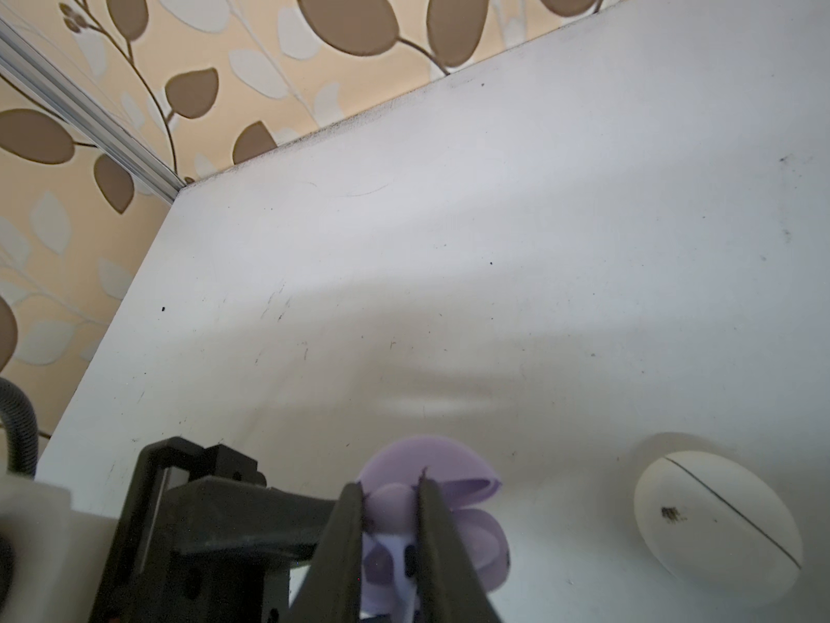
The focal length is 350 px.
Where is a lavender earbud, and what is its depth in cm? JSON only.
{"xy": [390, 512], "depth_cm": 8.5}
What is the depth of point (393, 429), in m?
0.232
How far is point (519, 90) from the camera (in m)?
0.339
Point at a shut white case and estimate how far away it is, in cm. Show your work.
Pixel: (715, 519)
Edge pixels: (694, 583), (745, 468)
Span in pixels = √((745 − 694)² + (583 − 468)²) = 126 px
Physical span ≈ 4.7 cm
Distance from the camera = focal length × physical span / span in pixels = 350 × 4.7 / 126 = 13.1 cm
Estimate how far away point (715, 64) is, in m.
0.257
